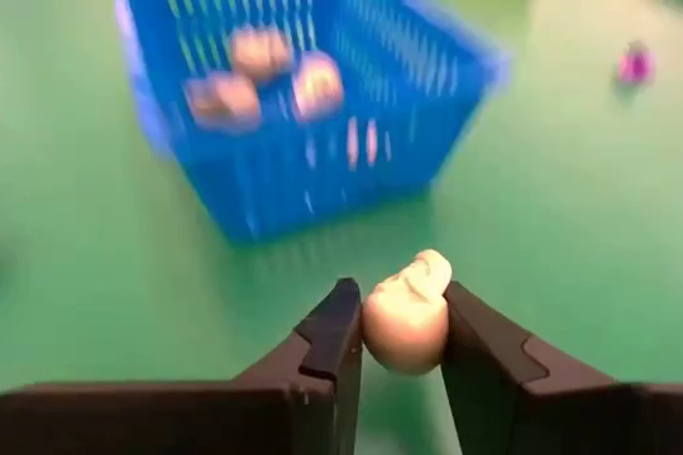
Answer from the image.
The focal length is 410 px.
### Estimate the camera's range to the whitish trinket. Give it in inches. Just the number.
3.5

